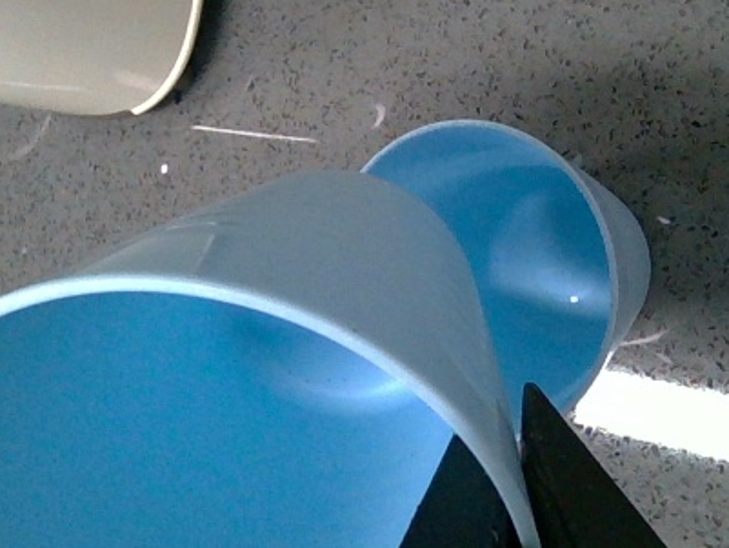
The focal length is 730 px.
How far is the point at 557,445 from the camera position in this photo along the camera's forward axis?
0.275 ft

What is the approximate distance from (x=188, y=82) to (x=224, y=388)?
0.735ft

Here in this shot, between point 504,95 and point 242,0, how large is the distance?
136mm

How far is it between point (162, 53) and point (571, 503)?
28.0 cm

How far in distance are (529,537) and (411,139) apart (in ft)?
0.38

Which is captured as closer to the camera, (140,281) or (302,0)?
(140,281)

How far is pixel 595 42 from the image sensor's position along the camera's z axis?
0.745 feet

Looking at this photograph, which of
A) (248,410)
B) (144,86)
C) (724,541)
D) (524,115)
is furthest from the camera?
(144,86)

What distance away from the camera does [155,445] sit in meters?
0.13

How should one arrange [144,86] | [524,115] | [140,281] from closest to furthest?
1. [140,281]
2. [524,115]
3. [144,86]

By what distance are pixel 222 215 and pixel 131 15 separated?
22.7cm

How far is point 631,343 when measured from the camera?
0.742 feet

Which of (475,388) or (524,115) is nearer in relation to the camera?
(475,388)

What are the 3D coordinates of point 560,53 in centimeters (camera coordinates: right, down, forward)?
(6.6, -7.4, 23.4)

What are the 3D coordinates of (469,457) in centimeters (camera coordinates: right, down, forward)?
(1.2, 2.1, 8.2)

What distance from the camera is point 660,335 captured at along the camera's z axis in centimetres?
22.1

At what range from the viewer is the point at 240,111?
319 millimetres

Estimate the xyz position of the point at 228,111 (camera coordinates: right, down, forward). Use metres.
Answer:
(-0.060, -0.072, 0.323)

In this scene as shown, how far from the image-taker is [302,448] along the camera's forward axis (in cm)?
15.4

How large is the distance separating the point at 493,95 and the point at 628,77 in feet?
0.16

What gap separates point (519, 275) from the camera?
0.24 m

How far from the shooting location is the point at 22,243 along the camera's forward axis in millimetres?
420

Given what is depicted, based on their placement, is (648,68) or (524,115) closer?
(648,68)
